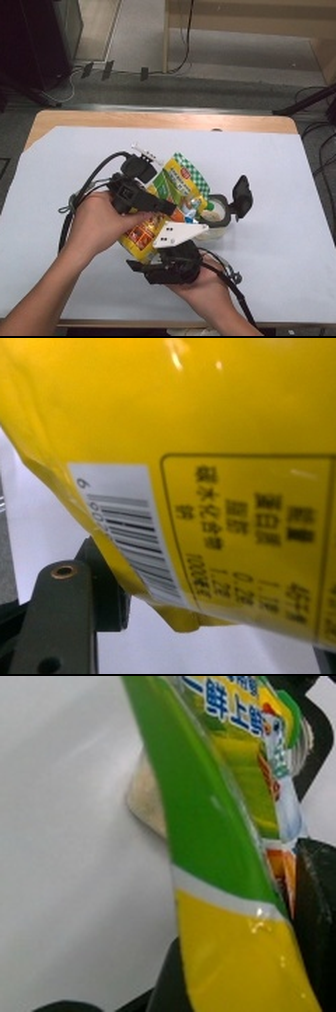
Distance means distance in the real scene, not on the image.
Q: What is the distance between the point at column 65, row 846 and the point at column 1, row 887, measured point to point?
A: approx. 0.037 m
Q: Tell me the distance from the viewpoint to the point at column 100, row 707.
A: approx. 0.275 m
Q: Tell me the distance from the camera to the point at column 65, row 846.
A: approx. 0.244 m
Q: Tell me if the point at column 94, row 833 is beyond 0.12 m from the camera. Reply YES or NO.
A: YES
